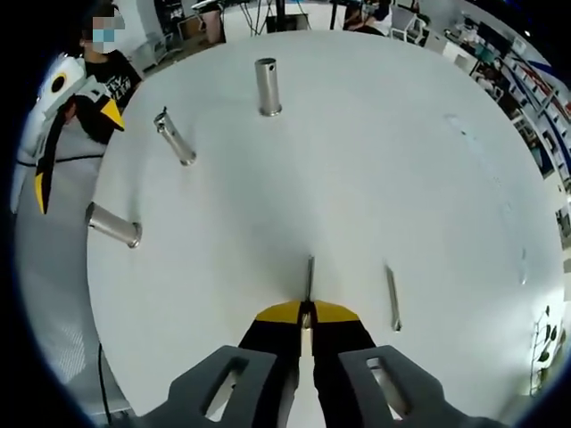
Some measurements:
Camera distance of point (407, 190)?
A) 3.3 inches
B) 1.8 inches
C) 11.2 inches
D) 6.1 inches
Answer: D) 6.1 inches
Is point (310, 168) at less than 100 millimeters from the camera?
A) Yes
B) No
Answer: B) No
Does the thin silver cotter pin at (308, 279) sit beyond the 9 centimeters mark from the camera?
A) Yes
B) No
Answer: A) Yes
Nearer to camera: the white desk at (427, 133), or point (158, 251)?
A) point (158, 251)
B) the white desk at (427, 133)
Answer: A) point (158, 251)
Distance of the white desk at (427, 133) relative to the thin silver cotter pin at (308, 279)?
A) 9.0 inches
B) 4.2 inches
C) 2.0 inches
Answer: A) 9.0 inches
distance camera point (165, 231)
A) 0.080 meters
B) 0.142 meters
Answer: B) 0.142 meters
